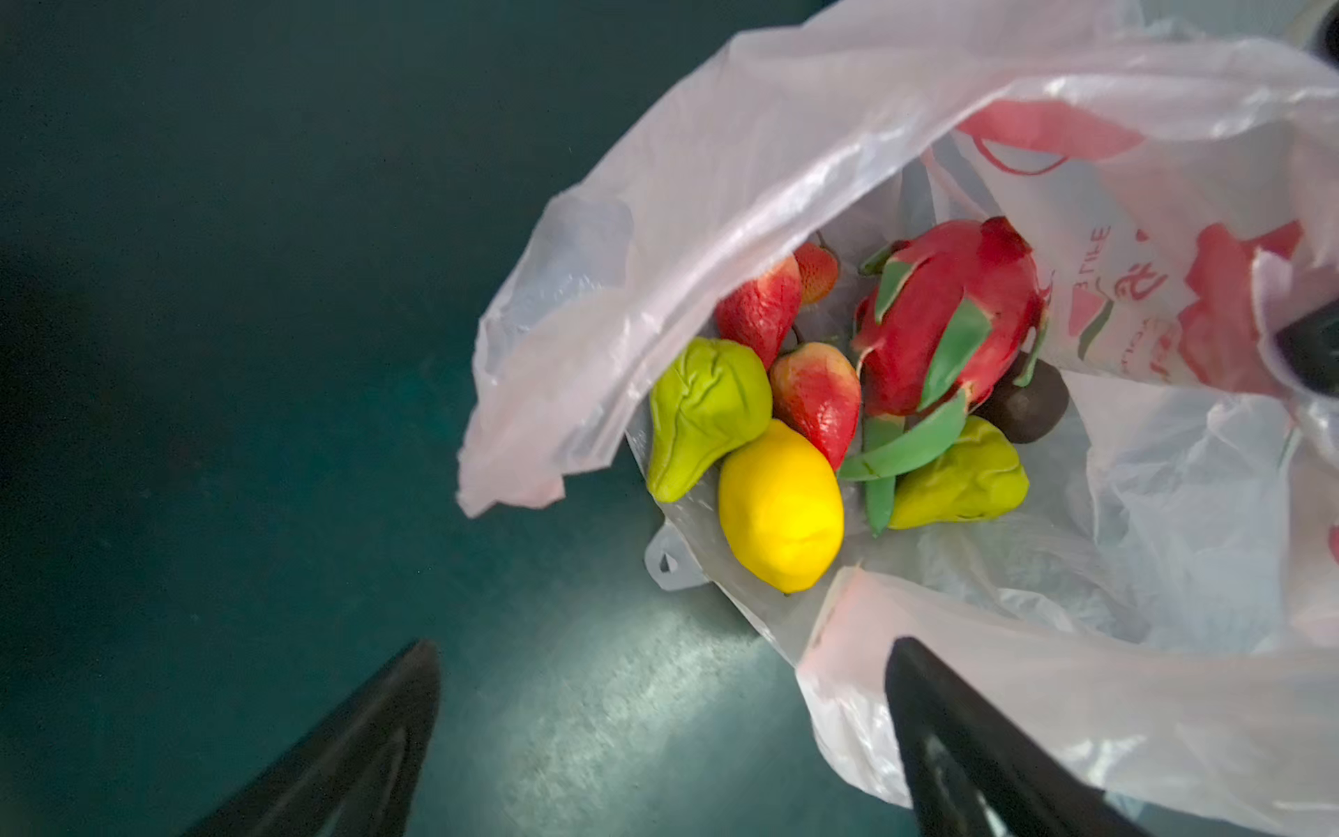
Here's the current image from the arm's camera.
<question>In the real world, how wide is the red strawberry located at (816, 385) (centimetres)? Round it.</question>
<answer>Best guess: 6cm.</answer>
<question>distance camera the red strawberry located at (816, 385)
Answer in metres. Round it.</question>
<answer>Around 0.26m.</answer>
